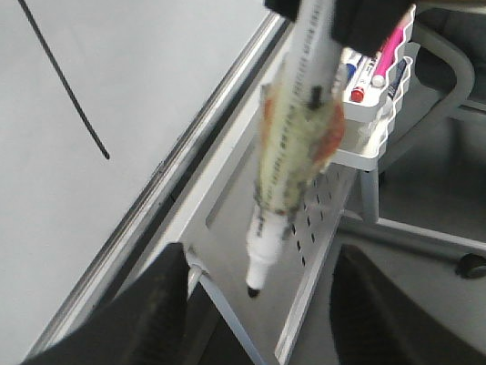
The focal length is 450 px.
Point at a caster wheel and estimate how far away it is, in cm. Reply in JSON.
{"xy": [473, 266], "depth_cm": 101.2}
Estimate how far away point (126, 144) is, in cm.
23.6
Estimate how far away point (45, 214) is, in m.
0.199
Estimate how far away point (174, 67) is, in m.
0.259
